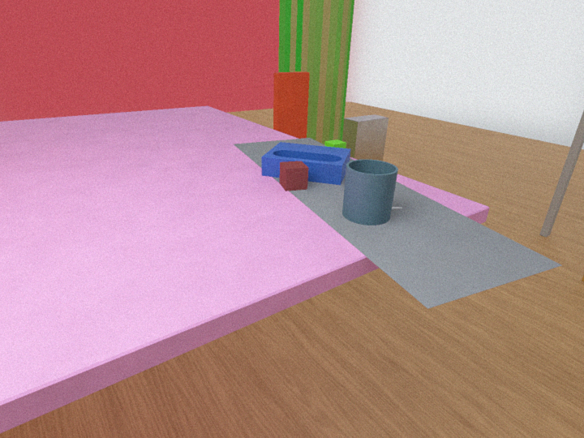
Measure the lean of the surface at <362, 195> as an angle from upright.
0°
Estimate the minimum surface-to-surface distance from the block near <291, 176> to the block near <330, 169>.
0.007 m
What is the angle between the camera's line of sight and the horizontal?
26°
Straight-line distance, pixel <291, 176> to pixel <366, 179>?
0.170 m
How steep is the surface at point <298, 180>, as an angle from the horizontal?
90°
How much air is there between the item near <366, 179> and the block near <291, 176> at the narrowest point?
0.097 m
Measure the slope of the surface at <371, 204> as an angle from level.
89°
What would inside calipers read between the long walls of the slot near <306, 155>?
0.049 m
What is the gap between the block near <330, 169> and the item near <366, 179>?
0.094 m
